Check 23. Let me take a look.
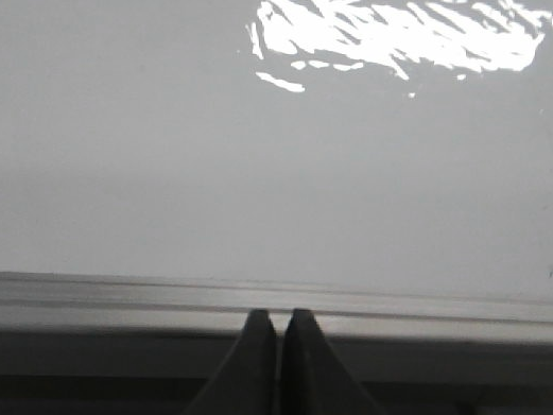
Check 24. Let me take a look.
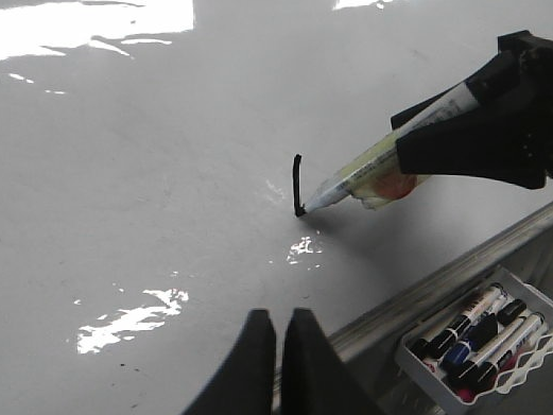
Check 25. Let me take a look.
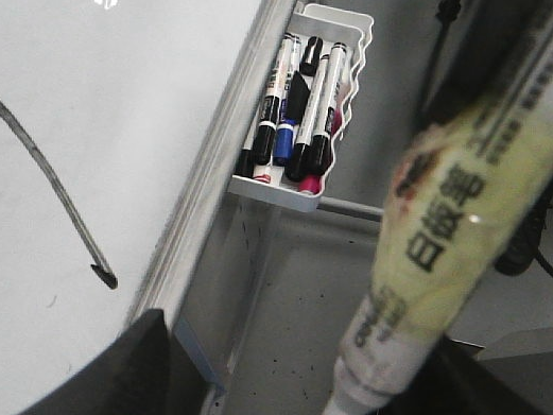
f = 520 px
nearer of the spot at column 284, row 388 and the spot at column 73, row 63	The spot at column 73, row 63.
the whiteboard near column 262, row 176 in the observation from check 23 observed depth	21 cm.
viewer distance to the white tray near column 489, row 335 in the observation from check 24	56 cm.
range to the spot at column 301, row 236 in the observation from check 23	21 cm.
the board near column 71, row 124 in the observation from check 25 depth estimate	20 cm.
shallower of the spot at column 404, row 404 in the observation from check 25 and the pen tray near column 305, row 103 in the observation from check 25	The spot at column 404, row 404 in the observation from check 25.
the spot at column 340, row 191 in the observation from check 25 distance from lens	127 cm.
